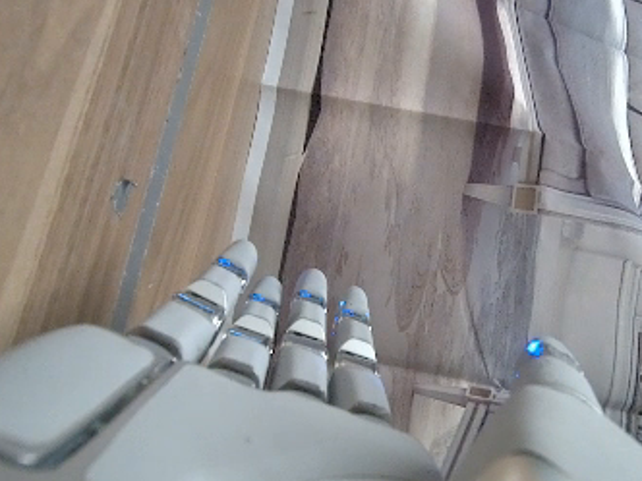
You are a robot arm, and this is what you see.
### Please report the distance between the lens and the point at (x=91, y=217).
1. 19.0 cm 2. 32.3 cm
1

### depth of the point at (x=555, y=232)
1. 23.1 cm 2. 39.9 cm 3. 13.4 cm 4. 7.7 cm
2

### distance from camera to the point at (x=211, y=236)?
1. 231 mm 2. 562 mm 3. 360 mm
3

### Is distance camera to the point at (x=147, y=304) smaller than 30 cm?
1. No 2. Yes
2

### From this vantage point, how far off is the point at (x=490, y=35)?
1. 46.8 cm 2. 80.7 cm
1

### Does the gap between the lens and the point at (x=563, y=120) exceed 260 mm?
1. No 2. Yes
2

